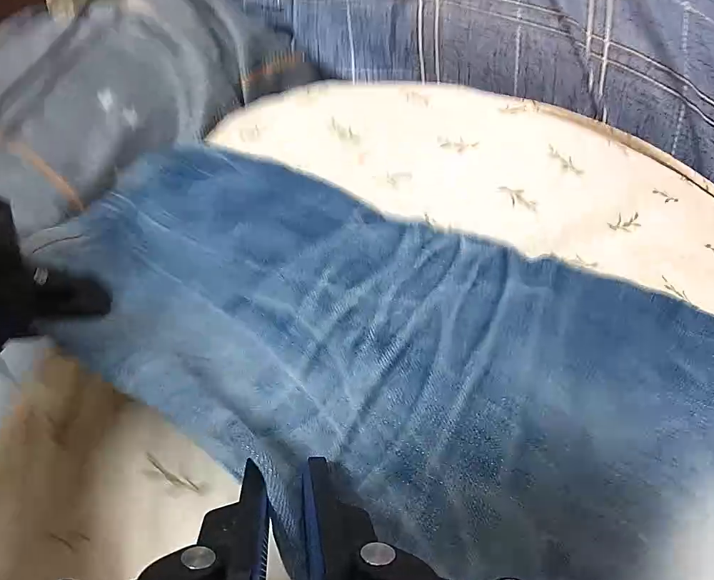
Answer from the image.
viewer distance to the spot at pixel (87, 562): 13.0 cm.
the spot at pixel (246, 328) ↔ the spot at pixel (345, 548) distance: 11.2 cm.
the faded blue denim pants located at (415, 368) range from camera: 16.9 cm.
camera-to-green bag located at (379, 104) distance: Not in view.
